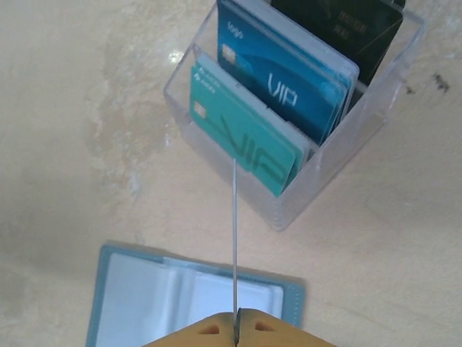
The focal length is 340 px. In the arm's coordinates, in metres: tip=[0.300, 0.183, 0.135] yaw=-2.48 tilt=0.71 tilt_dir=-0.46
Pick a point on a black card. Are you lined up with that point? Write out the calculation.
Black card: at (342, 26)
Spot straight below the gripper: (311, 290)
Error right in the picture ≈ 0.029 m
Error up in the picture ≈ 0.124 m
Picture right, in the arm's axes = (cos(yaw), sin(yaw)) = (cos(-2.48), sin(-2.48)) = (-0.789, -0.614)
Picture up, in the arm's axes = (-sin(yaw), cos(yaw)) = (0.614, -0.789)
Move = error right * picture right + error up * picture up = 0.029 * (-0.789, -0.614) + 0.124 * (0.614, -0.789) = (0.053, -0.116) m
New position = tip + move = (0.300, 0.183) + (0.053, -0.116) = (0.353, 0.067) m
Length of the move = sqrt(0.053^2 + (-0.116)^2) = 0.128 m
Lined up (within 0.02 m)? 0.128 >= 0.02, so no
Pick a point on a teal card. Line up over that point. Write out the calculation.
Teal card: at (243, 129)
Spot straight below the gripper: (311, 290)
Error right in the picture ≈ -0.027 m
Error up in the picture ≈ 0.091 m
Picture right, in the arm's axes = (cos(yaw), sin(yaw)) = (cos(-2.48), sin(-2.48)) = (-0.789, -0.614)
Picture up, in the arm's axes = (-sin(yaw), cos(yaw)) = (0.614, -0.789)
Move = error right * picture right + error up * picture up = -0.027 * (-0.789, -0.614) + 0.091 * (0.614, -0.789) = (0.077, -0.055) m
New position = tip + move = (0.300, 0.183) + (0.077, -0.055) = (0.377, 0.128) m
Length of the move = sqrt(0.077^2 + (-0.055)^2) = 0.095 m
Lined up to begin with (within 0.02 m)? 0.095 >= 0.02, so no
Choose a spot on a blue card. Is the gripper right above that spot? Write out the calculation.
Blue card: at (286, 72)
Spot straight below the gripper: (311, 290)
Error right in the picture ≈ 0.001 m
Error up in the picture ≈ 0.111 m
Picture right, in the arm's axes = (cos(yaw), sin(yaw)) = (cos(-2.48), sin(-2.48)) = (-0.789, -0.614)
Picture up, in the arm's axes = (-sin(yaw), cos(yaw)) = (0.614, -0.789)
Move = error right * picture right + error up * picture up = 0.001 * (-0.789, -0.614) + 0.111 * (0.614, -0.789) = (0.067, -0.088) m
New position = tip + move = (0.300, 0.183) + (0.067, -0.088) = (0.367, 0.095) m
Length of the move = sqrt(0.067^2 + (-0.088)^2) = 0.111 m
Lined up (within 0.02 m)? 0.111 >= 0.02, so no
